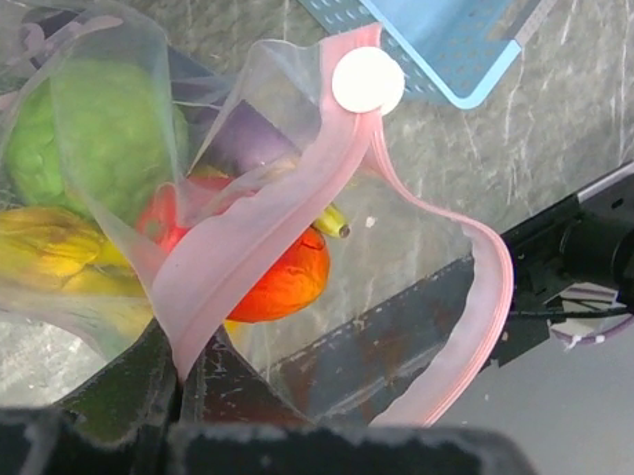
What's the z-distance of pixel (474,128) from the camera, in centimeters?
Approx. 54.6 cm.
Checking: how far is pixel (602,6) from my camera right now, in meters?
Approx. 0.590 m.
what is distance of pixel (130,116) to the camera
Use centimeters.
Approx. 20.7 cm.
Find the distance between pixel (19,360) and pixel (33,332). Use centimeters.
Approx. 2.2 cm.
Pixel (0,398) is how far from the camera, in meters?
Approx. 0.391 m.
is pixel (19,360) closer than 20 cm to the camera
No.
